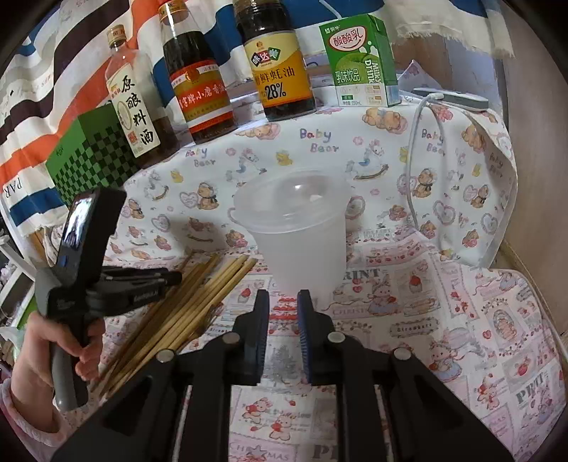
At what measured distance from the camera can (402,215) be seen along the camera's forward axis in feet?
0.771

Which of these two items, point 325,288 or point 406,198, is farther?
point 406,198

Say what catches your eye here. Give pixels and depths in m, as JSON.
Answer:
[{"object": "translucent cup", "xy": [294, 227], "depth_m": 0.141}, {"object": "sauce bottles", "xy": [199, 82], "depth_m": 0.185}]

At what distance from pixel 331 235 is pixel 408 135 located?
0.458ft

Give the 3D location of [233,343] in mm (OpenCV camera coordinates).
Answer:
(-18, 39, 74)

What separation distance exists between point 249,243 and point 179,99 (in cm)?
21.2

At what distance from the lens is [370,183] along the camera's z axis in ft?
0.706

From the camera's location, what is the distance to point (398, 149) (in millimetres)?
188

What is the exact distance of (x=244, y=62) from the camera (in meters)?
0.191

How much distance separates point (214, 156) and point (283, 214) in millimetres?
131

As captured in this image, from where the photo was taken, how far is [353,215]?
0.804ft

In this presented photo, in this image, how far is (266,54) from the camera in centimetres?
15.3

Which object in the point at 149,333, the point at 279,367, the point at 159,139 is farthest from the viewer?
the point at 159,139

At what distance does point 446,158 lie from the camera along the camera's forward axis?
173mm

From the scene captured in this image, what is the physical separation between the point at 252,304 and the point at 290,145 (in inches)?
6.42

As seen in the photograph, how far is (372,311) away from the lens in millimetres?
171

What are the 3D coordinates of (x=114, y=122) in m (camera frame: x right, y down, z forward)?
(-0.252, -0.177, 0.218)

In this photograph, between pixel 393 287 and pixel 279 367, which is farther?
pixel 393 287
